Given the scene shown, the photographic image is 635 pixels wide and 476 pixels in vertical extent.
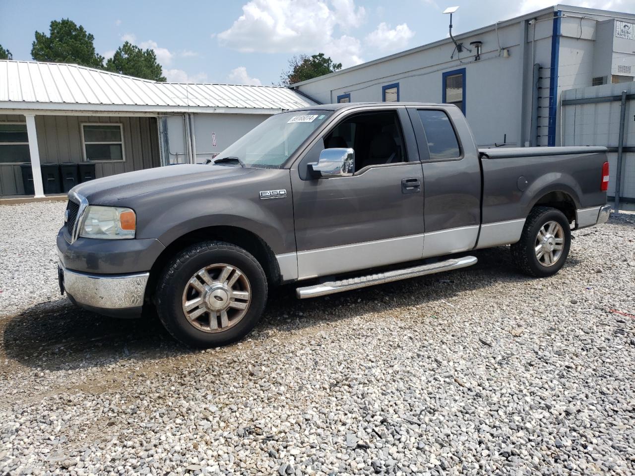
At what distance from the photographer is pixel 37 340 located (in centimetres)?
430

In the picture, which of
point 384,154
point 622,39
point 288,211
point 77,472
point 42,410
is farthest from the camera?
point 622,39

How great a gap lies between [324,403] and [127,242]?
5.87 ft

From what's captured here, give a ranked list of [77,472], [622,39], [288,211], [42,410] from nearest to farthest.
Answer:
[77,472]
[42,410]
[288,211]
[622,39]

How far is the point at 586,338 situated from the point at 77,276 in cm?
403

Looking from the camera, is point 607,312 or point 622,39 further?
point 622,39

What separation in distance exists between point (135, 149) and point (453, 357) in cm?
1932

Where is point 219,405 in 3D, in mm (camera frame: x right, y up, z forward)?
(-622, -1058, 3229)

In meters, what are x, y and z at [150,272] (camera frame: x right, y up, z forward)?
(-1.28, -0.27, 3.91)

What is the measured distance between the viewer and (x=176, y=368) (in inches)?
147

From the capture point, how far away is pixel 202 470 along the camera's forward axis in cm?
260

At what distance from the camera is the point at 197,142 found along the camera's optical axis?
19.4 metres

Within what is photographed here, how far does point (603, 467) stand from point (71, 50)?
188ft

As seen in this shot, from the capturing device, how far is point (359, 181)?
179 inches

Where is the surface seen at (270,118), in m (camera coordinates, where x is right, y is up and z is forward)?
(-0.53, 1.36, 5.78)

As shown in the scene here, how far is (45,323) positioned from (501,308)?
4.31m

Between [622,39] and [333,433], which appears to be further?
[622,39]

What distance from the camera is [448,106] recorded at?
5379 mm

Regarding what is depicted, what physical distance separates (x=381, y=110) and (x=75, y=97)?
1485cm

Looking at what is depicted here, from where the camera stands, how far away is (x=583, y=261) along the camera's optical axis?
666cm

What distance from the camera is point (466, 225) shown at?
5199 millimetres

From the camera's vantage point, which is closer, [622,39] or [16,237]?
[16,237]

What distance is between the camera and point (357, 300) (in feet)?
17.2
